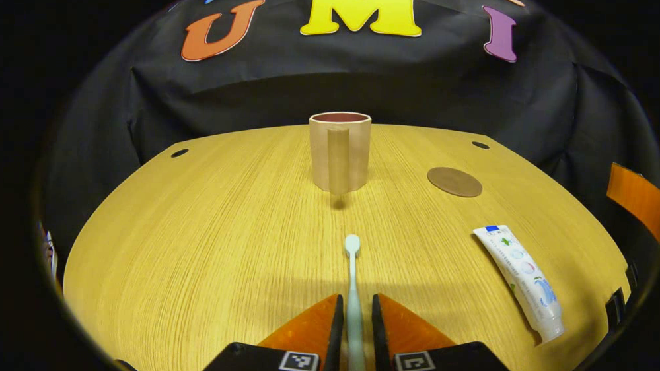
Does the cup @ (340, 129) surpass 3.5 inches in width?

nope

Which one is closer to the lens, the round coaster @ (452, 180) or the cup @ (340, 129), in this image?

the cup

